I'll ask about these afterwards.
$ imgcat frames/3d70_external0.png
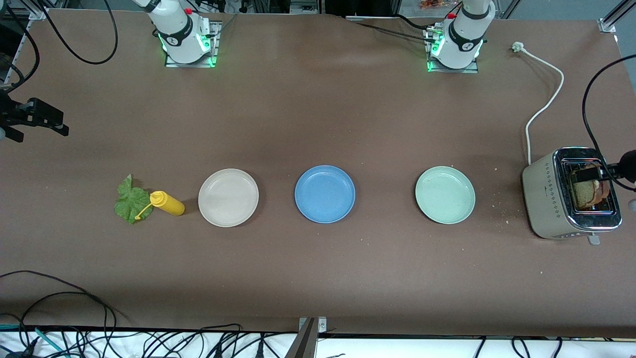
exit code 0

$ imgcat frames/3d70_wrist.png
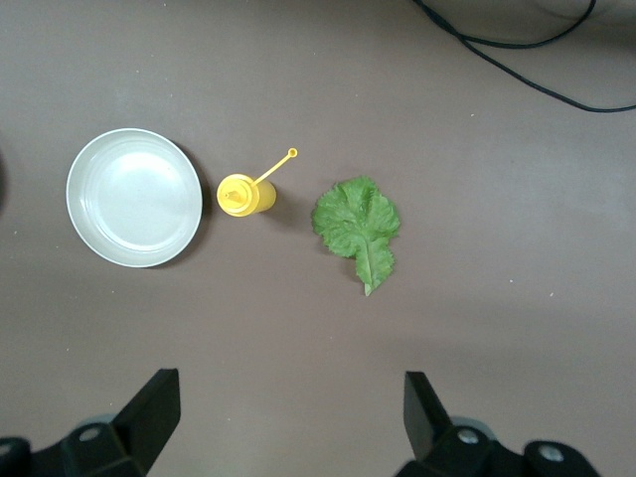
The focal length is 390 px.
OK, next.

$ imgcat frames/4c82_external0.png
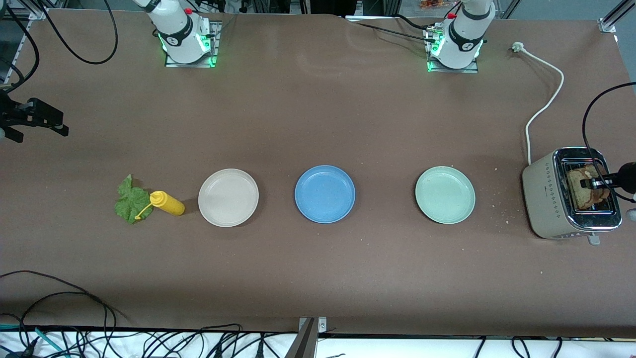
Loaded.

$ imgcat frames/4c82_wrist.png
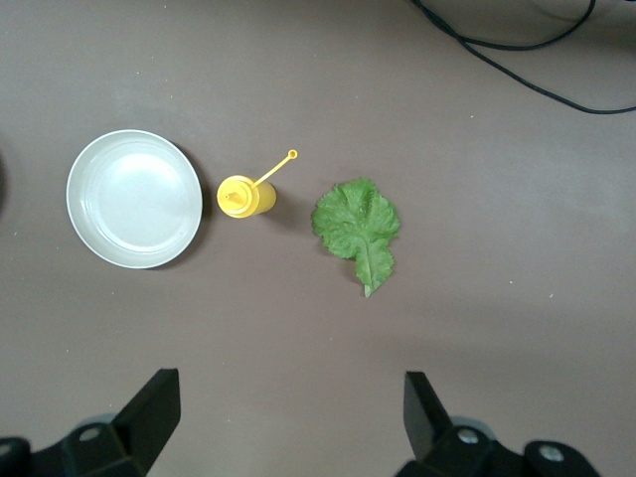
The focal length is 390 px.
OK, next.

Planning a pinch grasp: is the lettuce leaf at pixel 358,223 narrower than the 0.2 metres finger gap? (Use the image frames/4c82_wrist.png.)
Yes

